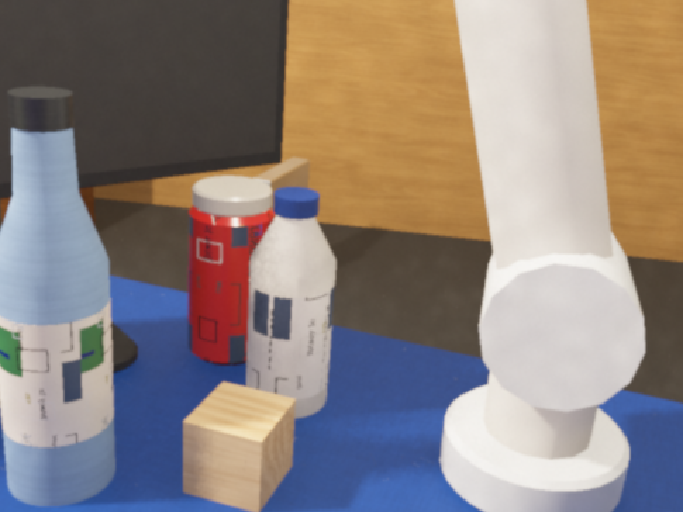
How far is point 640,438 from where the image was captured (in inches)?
22.80

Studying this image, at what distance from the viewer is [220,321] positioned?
0.619 m

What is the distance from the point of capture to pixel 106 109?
0.631 meters

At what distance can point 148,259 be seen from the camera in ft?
9.455

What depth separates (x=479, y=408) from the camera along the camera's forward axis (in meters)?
0.538

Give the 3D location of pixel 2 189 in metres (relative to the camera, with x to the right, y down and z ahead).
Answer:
(-0.242, -0.048, 0.604)

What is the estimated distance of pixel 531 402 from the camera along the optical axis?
1.516ft

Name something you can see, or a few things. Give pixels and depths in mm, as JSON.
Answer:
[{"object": "jar", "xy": [223, 263], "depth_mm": 602}]

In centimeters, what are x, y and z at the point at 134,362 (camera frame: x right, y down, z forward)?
(-15.6, 8.0, 63.3)

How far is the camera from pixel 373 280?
2.841m

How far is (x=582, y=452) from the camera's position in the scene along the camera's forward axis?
19.61 inches
